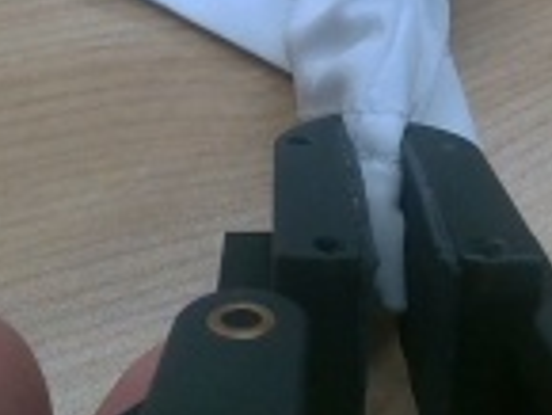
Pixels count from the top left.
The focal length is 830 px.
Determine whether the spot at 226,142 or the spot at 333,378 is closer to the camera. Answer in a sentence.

The spot at 226,142 and the spot at 333,378 differ in depth, and the closer of them is the spot at 333,378.

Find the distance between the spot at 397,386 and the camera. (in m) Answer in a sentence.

From the viewpoint of this photo, the spot at 397,386 is 0.092 m away.

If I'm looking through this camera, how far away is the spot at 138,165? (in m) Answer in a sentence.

Seen from the camera, the spot at 138,165 lies at a depth of 0.117 m.

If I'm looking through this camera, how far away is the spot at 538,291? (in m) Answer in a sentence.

From the viewpoint of this photo, the spot at 538,291 is 0.072 m away.

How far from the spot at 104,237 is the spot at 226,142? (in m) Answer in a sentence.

Taking depth into account, the spot at 226,142 and the spot at 104,237 are 0.022 m apart.

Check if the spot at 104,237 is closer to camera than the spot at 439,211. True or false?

False.

